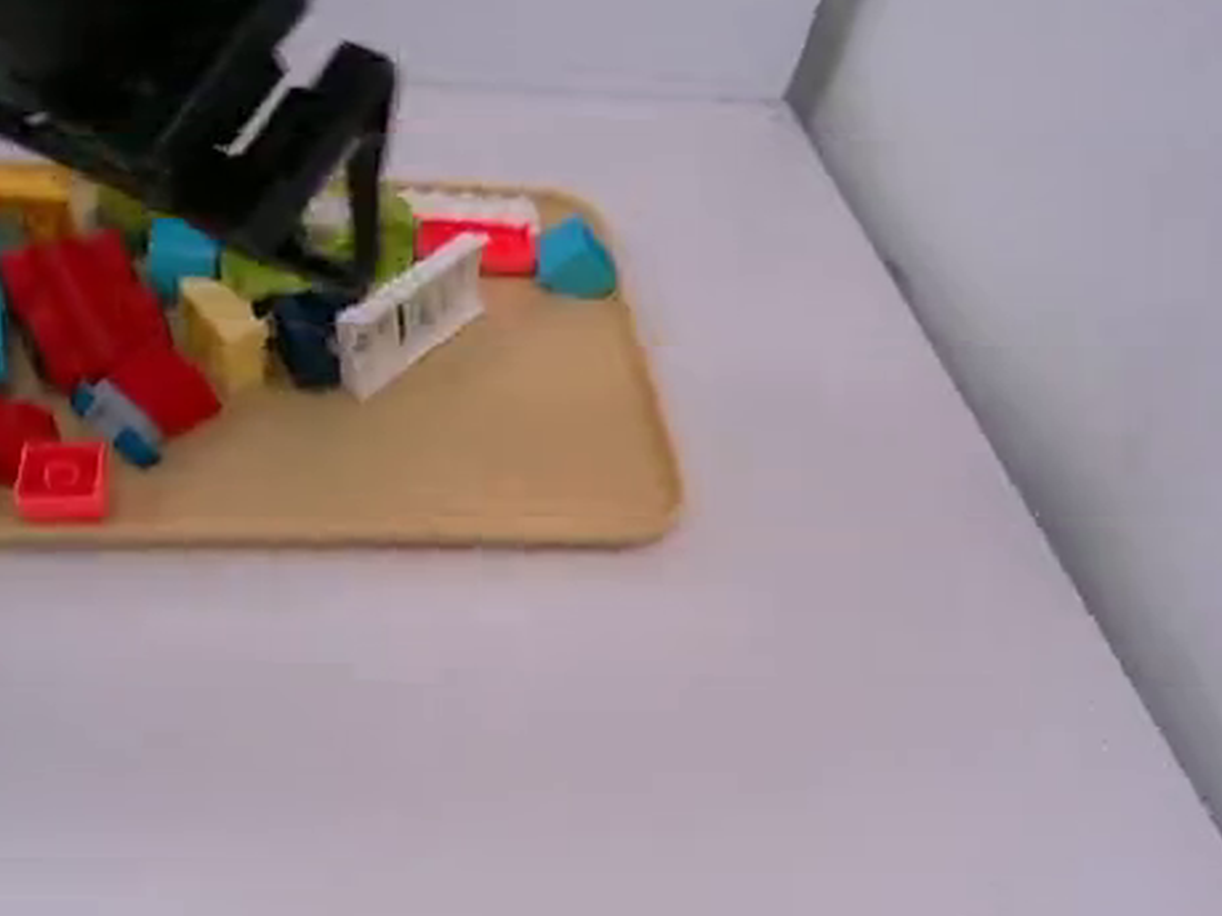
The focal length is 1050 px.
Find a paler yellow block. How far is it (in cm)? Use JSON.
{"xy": [224, 336], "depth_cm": 46.5}
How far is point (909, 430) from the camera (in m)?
0.539
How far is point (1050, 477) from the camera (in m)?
0.533
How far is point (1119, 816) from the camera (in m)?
0.412
